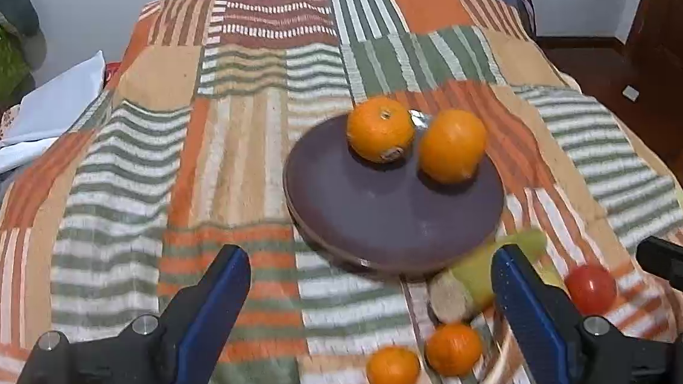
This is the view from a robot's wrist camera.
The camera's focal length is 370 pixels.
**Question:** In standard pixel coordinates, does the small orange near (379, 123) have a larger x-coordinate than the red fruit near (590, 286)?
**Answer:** No

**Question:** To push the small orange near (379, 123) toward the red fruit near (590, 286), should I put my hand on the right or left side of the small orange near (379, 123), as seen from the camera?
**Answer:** Left

